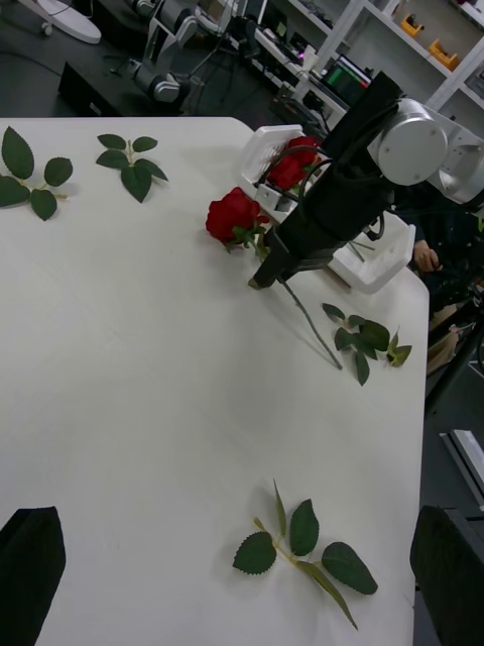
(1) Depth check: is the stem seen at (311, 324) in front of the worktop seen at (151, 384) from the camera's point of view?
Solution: No.
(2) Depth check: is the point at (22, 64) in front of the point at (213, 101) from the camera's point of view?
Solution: Yes.
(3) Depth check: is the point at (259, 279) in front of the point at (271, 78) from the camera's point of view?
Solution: Yes.
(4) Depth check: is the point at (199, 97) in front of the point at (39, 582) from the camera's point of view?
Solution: No.
